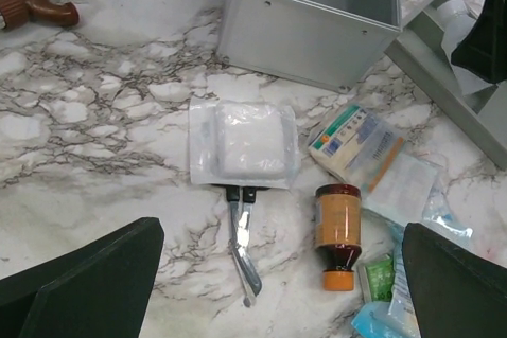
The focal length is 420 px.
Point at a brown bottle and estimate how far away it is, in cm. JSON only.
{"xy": [338, 201], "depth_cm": 39.5}
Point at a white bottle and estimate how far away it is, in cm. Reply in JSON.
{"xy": [456, 19], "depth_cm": 43.9}
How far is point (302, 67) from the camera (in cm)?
44.4
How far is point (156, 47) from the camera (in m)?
0.43
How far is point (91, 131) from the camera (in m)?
0.38
